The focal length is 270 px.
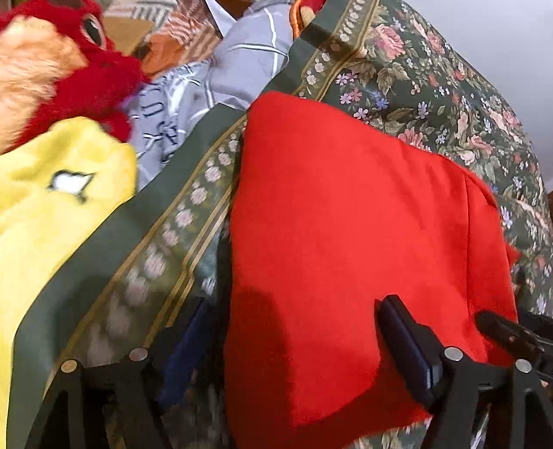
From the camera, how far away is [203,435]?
81 mm

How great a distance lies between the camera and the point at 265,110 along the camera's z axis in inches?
6.41

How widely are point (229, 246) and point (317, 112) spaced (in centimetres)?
10.2

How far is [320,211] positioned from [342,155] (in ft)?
0.15

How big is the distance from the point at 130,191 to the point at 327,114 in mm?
135

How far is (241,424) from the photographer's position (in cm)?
8.4

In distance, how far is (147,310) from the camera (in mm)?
106

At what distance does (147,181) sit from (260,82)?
0.427 ft

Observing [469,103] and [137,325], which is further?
[469,103]

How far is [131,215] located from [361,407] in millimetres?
146

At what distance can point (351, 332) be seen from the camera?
0.09m

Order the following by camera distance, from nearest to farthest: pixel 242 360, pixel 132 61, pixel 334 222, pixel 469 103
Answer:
pixel 242 360
pixel 334 222
pixel 132 61
pixel 469 103

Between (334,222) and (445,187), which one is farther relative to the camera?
(445,187)

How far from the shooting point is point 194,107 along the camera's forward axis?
21.6cm

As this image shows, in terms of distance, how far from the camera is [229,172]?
0.19 m

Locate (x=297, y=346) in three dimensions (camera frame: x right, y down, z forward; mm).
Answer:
(7, 44, 90)

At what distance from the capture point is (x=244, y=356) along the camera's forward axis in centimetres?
9.4

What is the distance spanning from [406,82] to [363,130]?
15.7cm

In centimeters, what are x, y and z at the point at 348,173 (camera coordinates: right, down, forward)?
(3.9, -2.8, 14.0)

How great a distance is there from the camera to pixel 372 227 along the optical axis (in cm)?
12.9

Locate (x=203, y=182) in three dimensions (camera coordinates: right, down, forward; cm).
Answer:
(-5.0, -2.9, 17.6)

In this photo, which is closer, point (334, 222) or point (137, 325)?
point (137, 325)

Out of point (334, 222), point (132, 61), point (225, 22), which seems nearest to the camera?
point (334, 222)
